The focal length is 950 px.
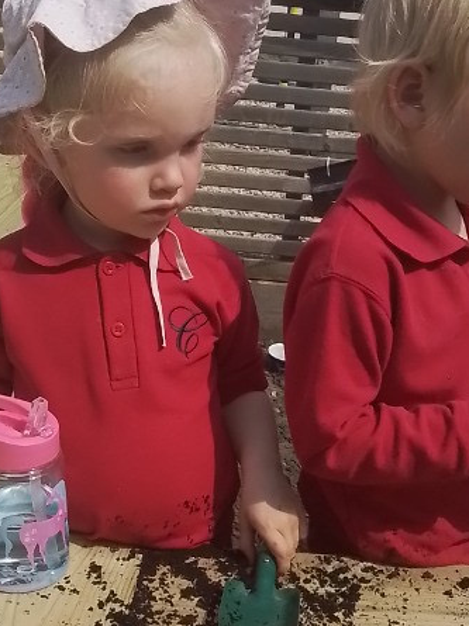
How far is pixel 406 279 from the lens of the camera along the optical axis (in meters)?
1.45

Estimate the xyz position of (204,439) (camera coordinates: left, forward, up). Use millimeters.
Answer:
(48, 1567, -209)

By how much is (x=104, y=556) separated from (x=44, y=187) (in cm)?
59

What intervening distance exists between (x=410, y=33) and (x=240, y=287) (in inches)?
19.4

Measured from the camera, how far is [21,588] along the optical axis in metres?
1.37

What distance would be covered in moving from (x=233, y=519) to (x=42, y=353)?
470mm

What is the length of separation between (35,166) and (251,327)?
443 millimetres

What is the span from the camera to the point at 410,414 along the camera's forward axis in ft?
4.74

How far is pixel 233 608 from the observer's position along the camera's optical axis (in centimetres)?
131

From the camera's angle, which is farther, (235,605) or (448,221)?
(448,221)

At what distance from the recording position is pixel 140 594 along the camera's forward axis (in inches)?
54.7

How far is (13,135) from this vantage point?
1.46 meters

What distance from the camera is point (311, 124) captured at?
485cm

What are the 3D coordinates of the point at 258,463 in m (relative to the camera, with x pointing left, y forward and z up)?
(-0.04, 1.57, -0.25)

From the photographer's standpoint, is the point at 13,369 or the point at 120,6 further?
the point at 13,369

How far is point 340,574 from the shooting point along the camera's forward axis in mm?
1449

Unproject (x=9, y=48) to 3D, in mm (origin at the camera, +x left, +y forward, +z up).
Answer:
(331, 1415, 391)

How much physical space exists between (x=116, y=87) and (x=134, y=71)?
3 cm

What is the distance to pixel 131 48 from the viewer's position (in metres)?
1.31

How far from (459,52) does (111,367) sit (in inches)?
27.7
